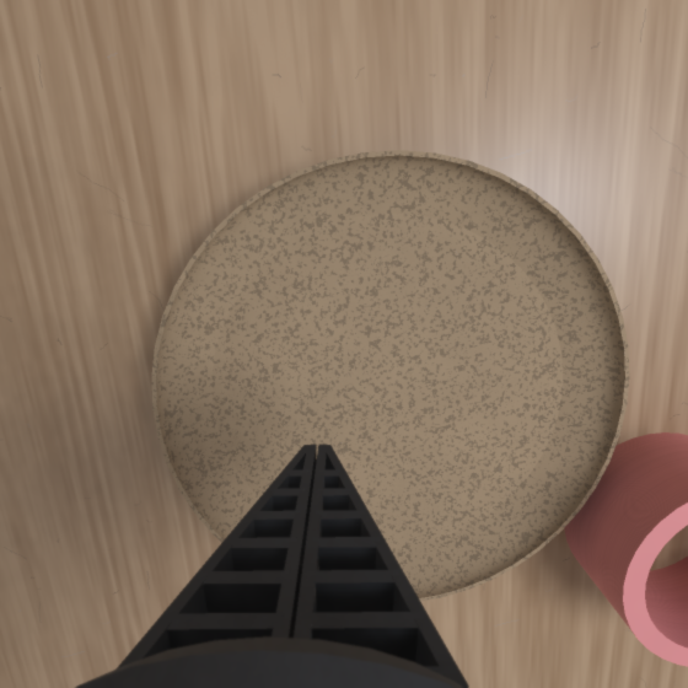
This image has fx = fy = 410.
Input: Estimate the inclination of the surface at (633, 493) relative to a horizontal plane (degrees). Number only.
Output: 90
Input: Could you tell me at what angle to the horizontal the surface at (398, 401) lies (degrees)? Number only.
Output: 0
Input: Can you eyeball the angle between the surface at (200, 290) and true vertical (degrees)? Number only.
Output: 60
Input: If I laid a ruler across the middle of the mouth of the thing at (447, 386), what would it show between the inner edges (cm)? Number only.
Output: 21.5
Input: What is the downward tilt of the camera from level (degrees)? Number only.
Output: 77
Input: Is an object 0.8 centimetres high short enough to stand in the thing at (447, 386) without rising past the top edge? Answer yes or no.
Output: Yes
